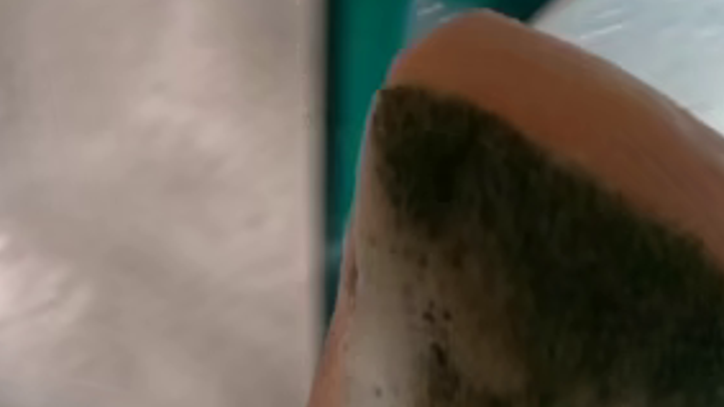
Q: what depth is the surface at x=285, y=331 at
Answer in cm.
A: 26.5
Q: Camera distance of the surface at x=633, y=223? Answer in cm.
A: 9.0
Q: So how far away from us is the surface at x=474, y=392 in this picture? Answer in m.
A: 0.093
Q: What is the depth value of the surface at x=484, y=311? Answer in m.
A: 0.092
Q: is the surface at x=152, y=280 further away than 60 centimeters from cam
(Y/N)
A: N
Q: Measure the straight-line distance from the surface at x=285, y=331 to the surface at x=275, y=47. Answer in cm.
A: 9.3
